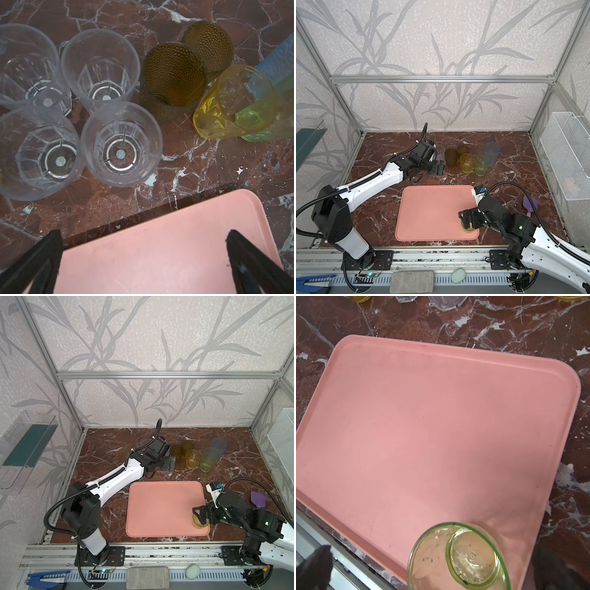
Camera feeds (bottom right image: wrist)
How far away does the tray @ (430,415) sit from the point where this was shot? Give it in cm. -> 27.1 centimeters.
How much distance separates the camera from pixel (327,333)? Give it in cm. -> 39.5 centimeters.
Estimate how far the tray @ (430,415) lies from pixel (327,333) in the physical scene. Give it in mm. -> 307 millimeters.
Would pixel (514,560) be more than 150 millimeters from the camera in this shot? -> Yes.
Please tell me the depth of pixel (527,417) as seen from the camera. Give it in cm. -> 23.1 centimeters.
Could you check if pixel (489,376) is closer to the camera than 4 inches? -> No.
